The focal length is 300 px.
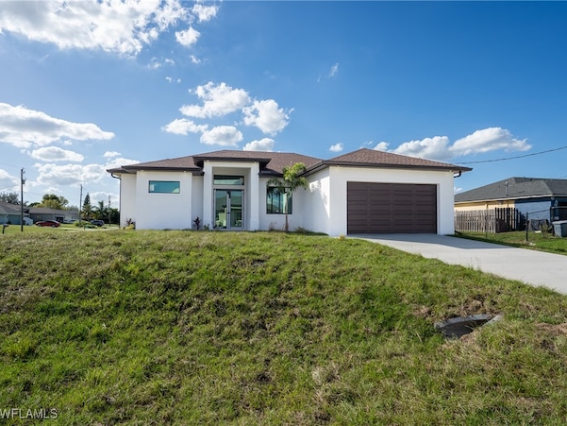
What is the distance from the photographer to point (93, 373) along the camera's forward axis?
384 cm

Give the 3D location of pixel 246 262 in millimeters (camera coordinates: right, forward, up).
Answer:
(-819, 6710, -1098)

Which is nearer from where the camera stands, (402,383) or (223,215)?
(402,383)

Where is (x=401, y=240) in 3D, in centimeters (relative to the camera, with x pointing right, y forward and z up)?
(443, 1105, -102)

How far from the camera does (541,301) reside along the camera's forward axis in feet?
16.0

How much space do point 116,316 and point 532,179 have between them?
29704 mm

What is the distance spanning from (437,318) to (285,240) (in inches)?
193

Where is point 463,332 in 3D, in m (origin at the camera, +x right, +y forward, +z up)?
(2.79, 4.55, -1.85)

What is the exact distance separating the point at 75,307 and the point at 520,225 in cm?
2356

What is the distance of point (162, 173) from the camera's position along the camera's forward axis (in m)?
14.8

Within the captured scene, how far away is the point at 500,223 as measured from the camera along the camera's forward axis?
1837 cm

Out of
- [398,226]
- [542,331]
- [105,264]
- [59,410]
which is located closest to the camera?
[59,410]

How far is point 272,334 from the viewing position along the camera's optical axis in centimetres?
463

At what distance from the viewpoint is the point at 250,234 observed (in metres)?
10.1

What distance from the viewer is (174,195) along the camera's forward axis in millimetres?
14872

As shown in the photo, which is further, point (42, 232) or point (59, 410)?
point (42, 232)

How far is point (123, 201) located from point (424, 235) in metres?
15.4

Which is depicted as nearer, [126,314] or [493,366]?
[493,366]

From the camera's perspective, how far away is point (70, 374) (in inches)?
152

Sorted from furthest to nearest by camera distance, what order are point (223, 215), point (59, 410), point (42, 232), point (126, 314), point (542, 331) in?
point (223, 215) > point (42, 232) > point (126, 314) > point (542, 331) > point (59, 410)

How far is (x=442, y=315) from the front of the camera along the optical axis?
15.7 feet

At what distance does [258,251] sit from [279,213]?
8349mm

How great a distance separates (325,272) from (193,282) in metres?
2.69
